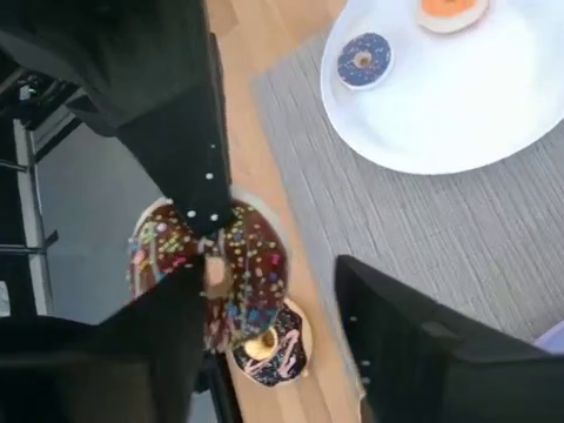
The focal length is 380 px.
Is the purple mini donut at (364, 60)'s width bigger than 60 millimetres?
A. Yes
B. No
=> B.
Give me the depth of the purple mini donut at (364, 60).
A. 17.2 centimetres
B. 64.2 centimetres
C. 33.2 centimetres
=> C.
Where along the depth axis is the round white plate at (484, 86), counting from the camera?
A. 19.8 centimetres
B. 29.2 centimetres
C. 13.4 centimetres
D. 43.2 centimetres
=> B.
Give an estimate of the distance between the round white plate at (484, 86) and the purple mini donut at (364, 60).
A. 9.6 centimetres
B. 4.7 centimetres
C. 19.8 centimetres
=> A.
